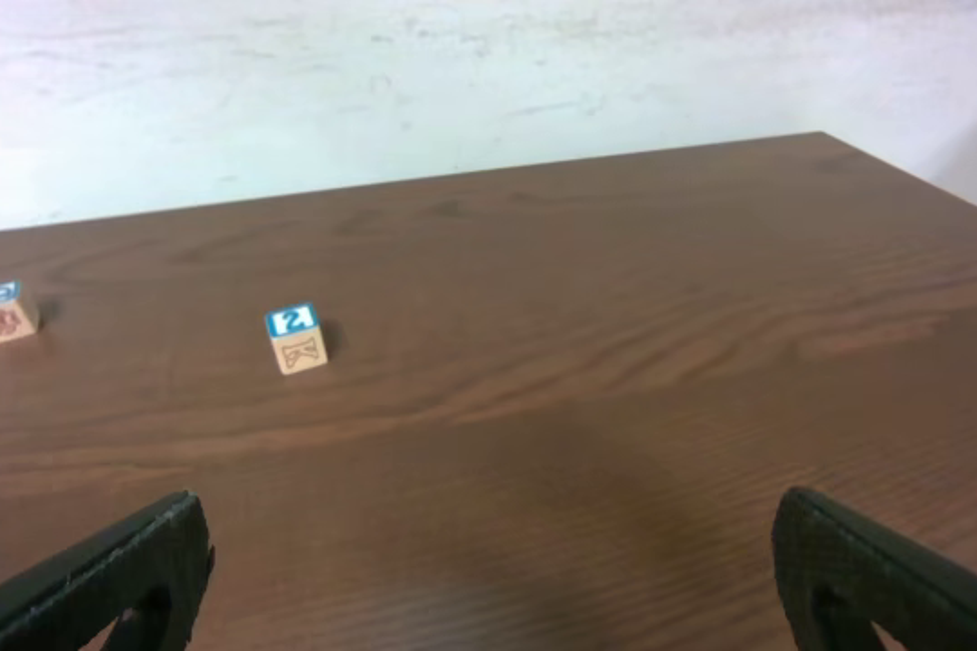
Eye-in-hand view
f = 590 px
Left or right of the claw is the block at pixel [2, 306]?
left
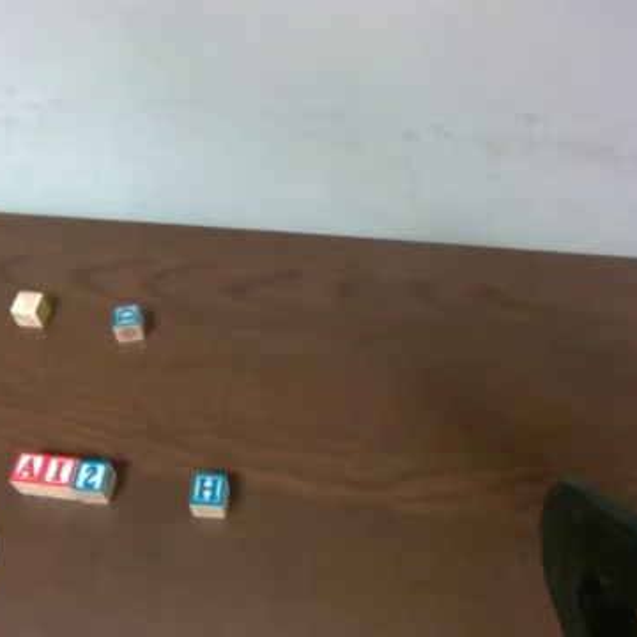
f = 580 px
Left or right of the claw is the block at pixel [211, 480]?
left
